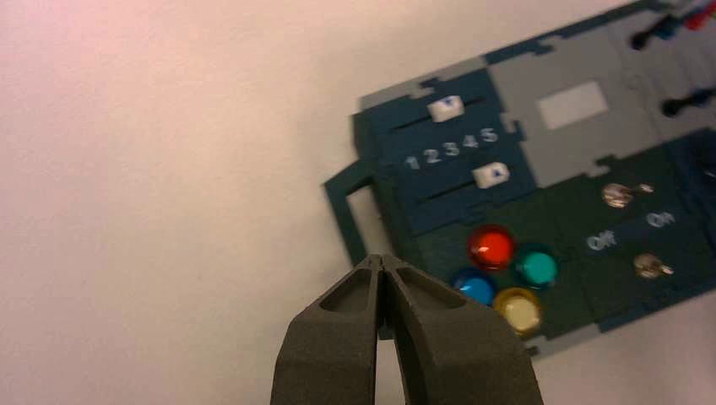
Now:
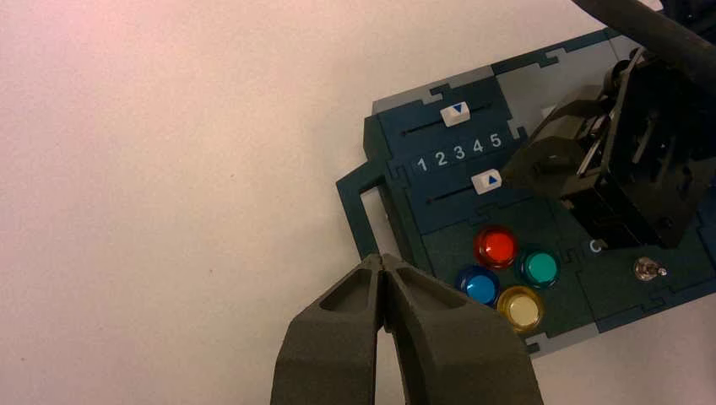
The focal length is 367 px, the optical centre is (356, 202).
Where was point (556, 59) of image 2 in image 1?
[551, 47]
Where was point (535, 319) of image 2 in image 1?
[534, 321]
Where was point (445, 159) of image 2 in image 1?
[437, 156]
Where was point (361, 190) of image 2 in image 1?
[350, 190]
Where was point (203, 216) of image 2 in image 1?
[189, 220]
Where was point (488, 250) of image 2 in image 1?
[483, 250]
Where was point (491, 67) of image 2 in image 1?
[485, 58]
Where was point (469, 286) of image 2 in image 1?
[464, 288]
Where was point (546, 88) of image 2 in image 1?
[542, 78]
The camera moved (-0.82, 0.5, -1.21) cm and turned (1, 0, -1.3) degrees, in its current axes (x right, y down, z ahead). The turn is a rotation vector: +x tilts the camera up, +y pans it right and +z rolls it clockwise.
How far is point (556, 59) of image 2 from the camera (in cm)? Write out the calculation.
Match in image 1: (551, 47)
Lens distortion: small
Without the rotation = (551, 47) rotated by (-1, 0, 1.3) degrees = (553, 59)
Parallax in x = 553 - 556 = -3 px, too small to triangulate
Depth by eye ~ 28.5 cm
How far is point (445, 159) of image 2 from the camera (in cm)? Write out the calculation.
Match in image 1: (437, 156)
Lens distortion: small
Without the rotation = (437, 156) rotated by (-1, 0, 1.3) degrees = (438, 164)
Parallax in x = 438 - 445 = -7 px, too small to triangulate
Depth by eye ~ 27.3 cm
